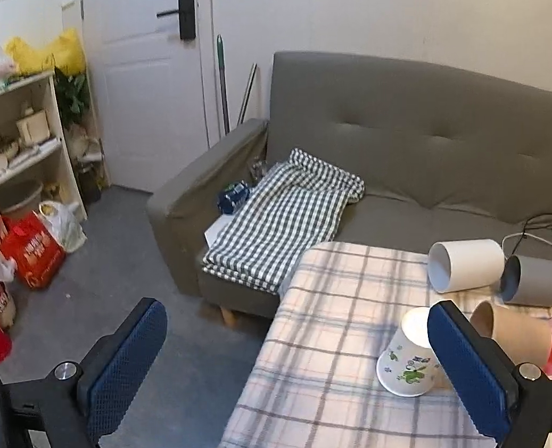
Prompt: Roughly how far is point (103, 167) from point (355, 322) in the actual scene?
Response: Around 1904 mm

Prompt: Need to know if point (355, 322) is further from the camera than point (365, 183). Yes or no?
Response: No

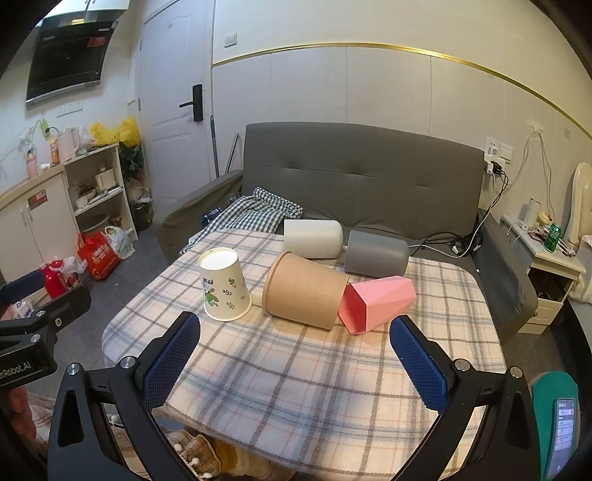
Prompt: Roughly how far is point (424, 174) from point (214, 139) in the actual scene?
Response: Around 1061 mm

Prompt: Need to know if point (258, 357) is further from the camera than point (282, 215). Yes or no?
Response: No

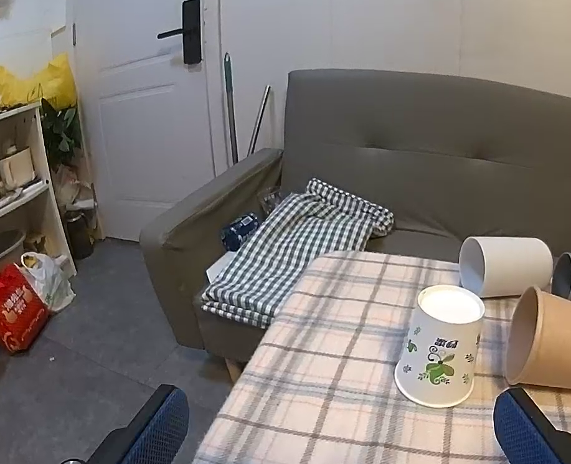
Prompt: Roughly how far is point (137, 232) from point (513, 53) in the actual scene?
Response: Around 1742 mm

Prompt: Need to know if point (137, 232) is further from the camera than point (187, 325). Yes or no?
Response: Yes

